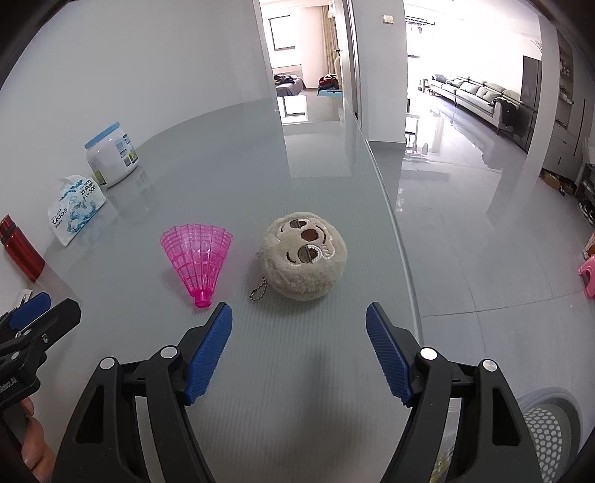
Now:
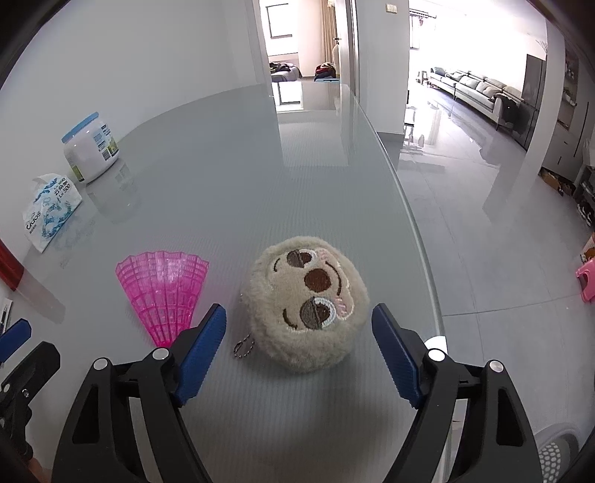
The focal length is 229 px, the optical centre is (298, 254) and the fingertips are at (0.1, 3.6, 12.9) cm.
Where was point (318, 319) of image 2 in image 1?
[309, 257]
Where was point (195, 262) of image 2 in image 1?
[223, 233]
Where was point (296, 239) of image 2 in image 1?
[296, 213]
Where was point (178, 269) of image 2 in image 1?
[210, 237]
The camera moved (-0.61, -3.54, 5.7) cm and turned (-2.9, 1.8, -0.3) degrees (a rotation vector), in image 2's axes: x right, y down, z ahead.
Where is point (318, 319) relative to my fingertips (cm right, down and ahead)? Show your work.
Same point in image 1: (309, 257)
Lens distortion: small
Without the rotation = (309, 257) rotated by (2.9, -1.8, 0.3) degrees = (302, 245)
Parallax in y = 245 - 319 = -74 px
Pixels from centre = 245 - 254 = -9 px
Depth = (focal length * move down - pixels from centre * move ahead) / parallax = (229 * (-3.54) - (-9) * 5.7) / (-74) = (-810.66 - (-51.3)) / (-74) = -759.36 / (-74) = 10.3 cm
Right of the camera = (x - centre x) * depth / focal length = (318 - 298) * 10.3 / 229 = 0.9 cm
Down from the camera = (y - centre y) * depth / focal length = (319 - 254) * 10.3 / 229 = 2.9 cm
Offset = (right, down, depth) - fingertips = (0.9, 2.9, 10.3) - (0.1, 3.6, 12.9) = (0.8, -0.7, -2.6) cm
If I closed now, would that point be between the fingertips? maybe
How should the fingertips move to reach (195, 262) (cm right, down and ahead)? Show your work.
Same point in image 1: (223, 233)
Lens distortion: small
Without the rotation = (223, 233) rotated by (2.9, -1.8, 0.3) degrees = (215, 221)
Parallax in y = 221 - 262 = -41 px
Pixels from centre = 221 - 254 = -33 px
Depth = (focal length * move down - pixels from centre * move ahead) / parallax = (229 * (-3.54) - (-33) * 5.7) / (-41) = (-810.66 - (-188.1)) / (-41) = -622.56 / (-41) = 15.2 cm
Right of the camera ≈ -7.3 cm
Down from the camera ≈ 0.6 cm
Offset = (right, down, depth) - fingertips = (-7.3, 0.6, 15.2) - (0.1, 3.6, 12.9) = (-7.4, -3.0, 2.3) cm
If I closed now, would that point be between the fingertips? no
